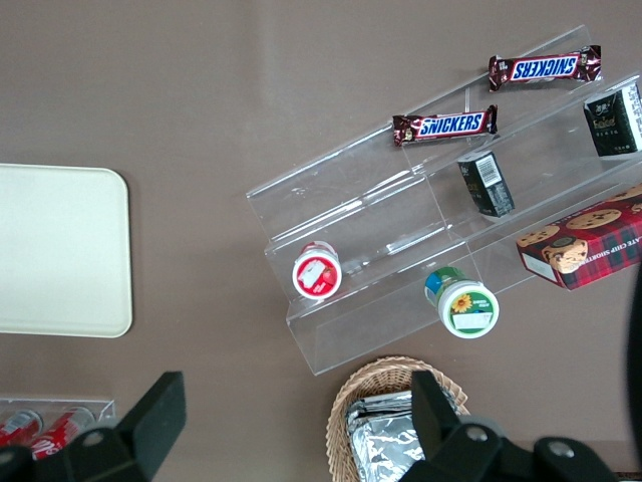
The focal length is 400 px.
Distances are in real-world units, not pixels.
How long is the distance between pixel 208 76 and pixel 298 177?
180mm

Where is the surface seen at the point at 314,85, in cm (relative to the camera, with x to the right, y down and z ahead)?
(-1.7, -20.5, 53.6)

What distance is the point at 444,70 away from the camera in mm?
529

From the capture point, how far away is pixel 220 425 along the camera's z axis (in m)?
0.627

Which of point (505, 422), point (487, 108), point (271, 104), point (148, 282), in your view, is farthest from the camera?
point (505, 422)

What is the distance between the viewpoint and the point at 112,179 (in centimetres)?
56.4

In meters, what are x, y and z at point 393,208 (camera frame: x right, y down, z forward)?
(0.094, -0.042, 0.563)

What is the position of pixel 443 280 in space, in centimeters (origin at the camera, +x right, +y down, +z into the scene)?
(11.4, 4.2, 38.9)

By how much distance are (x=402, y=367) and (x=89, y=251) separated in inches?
19.18

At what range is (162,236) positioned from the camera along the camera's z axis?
0.578 m

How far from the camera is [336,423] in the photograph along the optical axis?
0.581 m

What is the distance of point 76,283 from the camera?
0.595 metres

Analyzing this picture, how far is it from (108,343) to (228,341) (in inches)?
7.21

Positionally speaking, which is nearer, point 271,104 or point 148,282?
point 271,104

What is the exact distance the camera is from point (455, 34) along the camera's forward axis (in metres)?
0.522

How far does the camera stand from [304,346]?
0.499 meters

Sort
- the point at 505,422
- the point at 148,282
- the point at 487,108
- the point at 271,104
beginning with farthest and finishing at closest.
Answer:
the point at 505,422 → the point at 148,282 → the point at 271,104 → the point at 487,108

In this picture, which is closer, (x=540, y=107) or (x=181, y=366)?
(x=540, y=107)

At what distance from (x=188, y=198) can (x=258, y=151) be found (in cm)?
12.2

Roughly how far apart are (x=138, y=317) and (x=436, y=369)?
18.09 inches

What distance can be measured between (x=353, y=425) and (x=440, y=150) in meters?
0.389

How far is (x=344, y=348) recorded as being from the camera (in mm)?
492

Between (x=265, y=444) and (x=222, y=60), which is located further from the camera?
(x=265, y=444)
